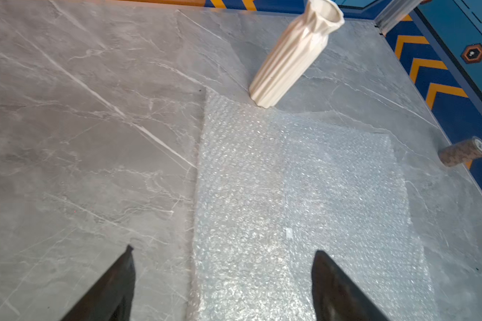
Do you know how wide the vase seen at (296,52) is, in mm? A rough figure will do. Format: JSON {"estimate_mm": 57}
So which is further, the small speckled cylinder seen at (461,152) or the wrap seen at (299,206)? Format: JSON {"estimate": "small speckled cylinder"}
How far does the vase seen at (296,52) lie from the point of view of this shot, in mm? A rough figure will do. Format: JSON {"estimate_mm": 338}
